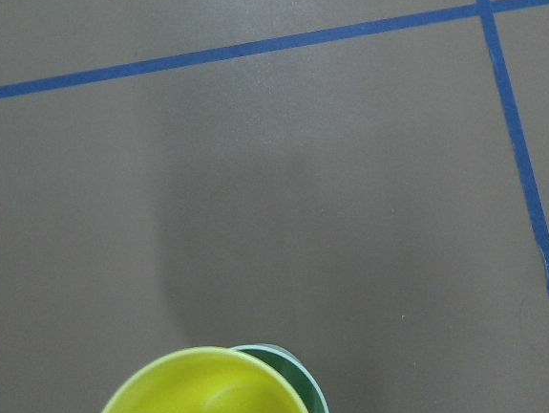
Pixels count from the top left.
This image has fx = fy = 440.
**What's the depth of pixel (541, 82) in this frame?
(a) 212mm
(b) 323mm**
b

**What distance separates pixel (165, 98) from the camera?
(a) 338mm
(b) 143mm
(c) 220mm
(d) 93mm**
a

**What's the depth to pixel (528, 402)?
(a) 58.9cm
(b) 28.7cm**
b

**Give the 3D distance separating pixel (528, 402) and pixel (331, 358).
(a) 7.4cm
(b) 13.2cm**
b

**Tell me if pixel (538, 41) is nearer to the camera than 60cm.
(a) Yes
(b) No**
a

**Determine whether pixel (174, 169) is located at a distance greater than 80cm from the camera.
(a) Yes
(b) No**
b

